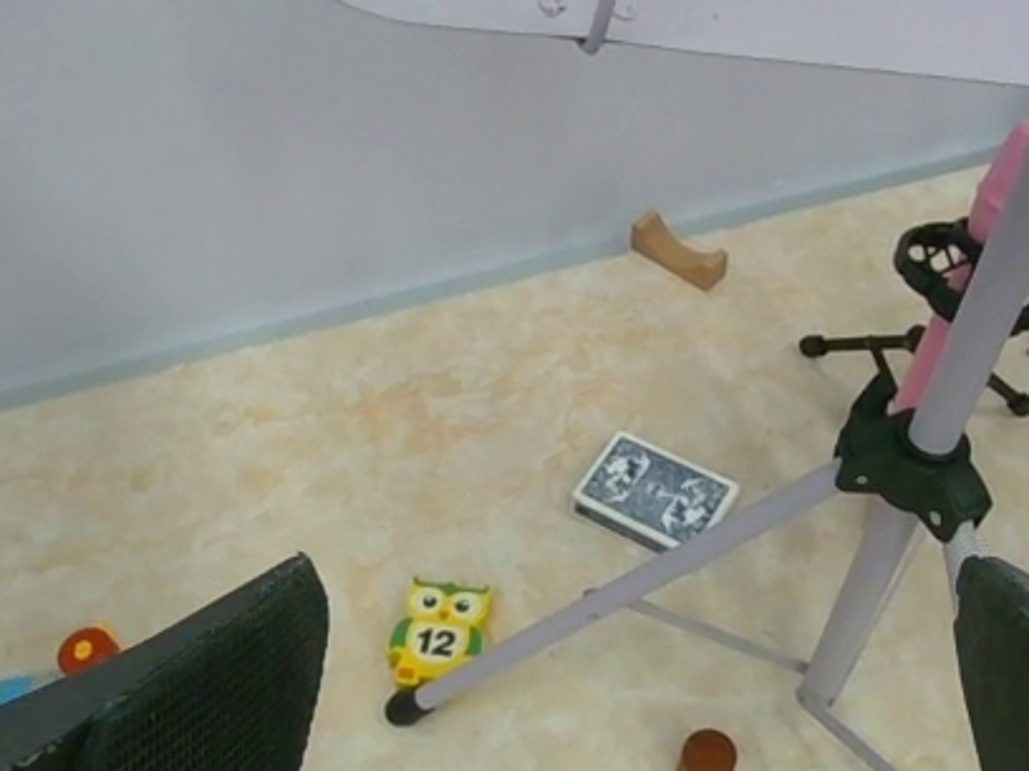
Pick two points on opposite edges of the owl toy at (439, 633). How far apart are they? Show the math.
Real span ≈ 5.7 cm
Endpoints: (434, 677), (445, 582)
Apparent span = √((445 − 434)² + (677 − 582)²) = 96 px
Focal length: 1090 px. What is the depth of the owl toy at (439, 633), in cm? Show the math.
Distance from the camera = focal length × real span ÷ apparent span = 1090 × 5.7 ÷ 96 = 64.7 cm
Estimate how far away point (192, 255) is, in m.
0.731
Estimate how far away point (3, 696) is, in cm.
56.1
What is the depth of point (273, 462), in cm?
70.5
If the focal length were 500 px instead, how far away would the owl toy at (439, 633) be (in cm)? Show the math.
Distance from the camera = focal length × real span ÷ apparent span = 500 × 5.7 ÷ 96 = 29.7 cm
